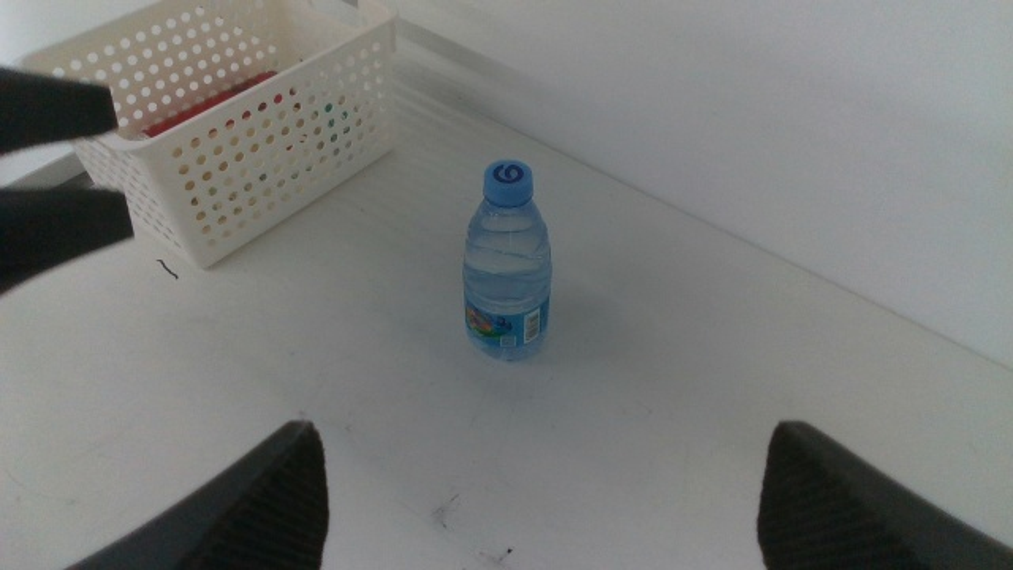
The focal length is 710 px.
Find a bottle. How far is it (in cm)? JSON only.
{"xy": [508, 254], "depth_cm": 47.2}
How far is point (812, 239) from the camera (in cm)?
60.9
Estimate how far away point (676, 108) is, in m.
0.62
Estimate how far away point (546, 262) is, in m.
0.49
